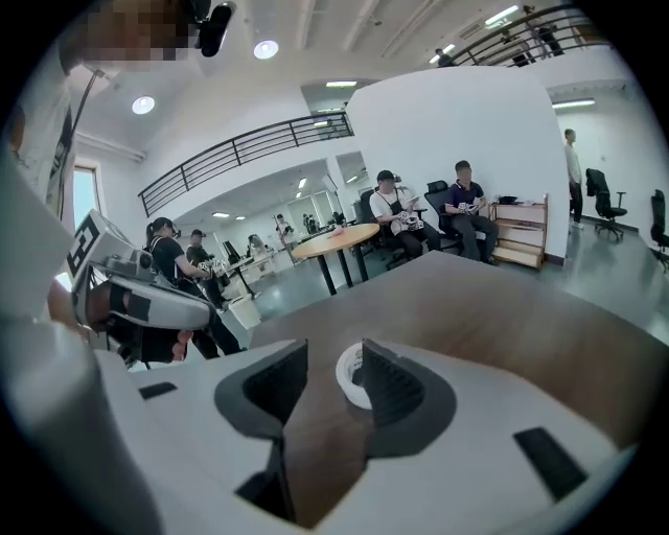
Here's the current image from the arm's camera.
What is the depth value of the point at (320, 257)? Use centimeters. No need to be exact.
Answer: Around 169 cm.
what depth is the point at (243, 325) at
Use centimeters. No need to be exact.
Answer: Somewhere near 189 cm.
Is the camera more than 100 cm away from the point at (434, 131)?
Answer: Yes.
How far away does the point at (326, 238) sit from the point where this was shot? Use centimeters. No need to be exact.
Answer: Roughly 178 cm from the viewpoint.
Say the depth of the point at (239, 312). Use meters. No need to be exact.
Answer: Around 1.79 m.
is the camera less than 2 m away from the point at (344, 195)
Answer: No.
